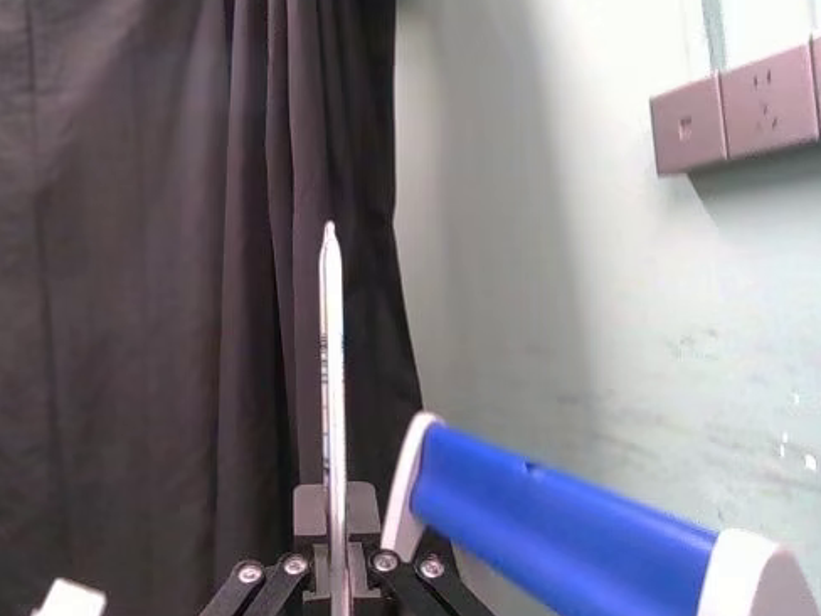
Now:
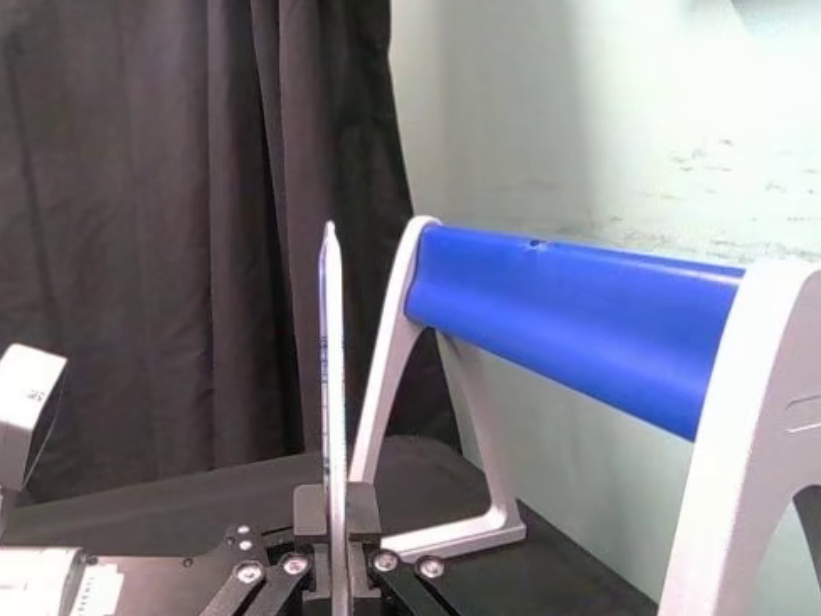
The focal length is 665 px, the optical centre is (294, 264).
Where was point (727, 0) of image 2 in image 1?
[701, 206]
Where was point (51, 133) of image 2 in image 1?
[72, 282]
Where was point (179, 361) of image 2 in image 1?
[182, 512]
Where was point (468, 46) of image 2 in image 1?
[468, 215]
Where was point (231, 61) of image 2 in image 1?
[247, 226]
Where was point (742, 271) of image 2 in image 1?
[715, 537]
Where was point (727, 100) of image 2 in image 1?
[709, 294]
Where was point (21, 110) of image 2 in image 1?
[45, 259]
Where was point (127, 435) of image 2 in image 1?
[123, 588]
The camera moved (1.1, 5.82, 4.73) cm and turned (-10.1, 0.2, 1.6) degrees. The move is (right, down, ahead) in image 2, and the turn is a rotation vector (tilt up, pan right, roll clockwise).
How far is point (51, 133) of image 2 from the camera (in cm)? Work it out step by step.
Match in image 1: (72, 282)
Lens distortion: small
Corrected for the turn = (72, 282) rotated by (10.1, -0.2, -1.6) degrees = (66, 170)
Disparity in y = 170 − 133 = 37 px
Pixels from centre = 170 − 264 = -94 px
Depth = (focal length × move down − pixels from centre × move ahead) / disparity = (665 × 5.82 − (-94) × 4.73) / 37 = (3870.3 − (-444.62)) / 37 = 4314.92 / 37 = 116.6 cm
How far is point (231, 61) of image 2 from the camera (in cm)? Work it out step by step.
Match in image 1: (247, 226)
Lens distortion: small
Corrected for the turn = (247, 226) rotated by (10.1, -0.2, -1.6) degrees = (241, 107)
Disparity in y = 107 − 61 = 46 px
Pixels from centre = 107 − 264 = -157 px
Depth = (focal length × move down − pixels from centre × move ahead) / disparity = (665 × 5.82 − (-157) × 4.73) / 46 = (3870.3 − (-742.61)) / 46 = 4612.91 / 46 = 100.3 cm
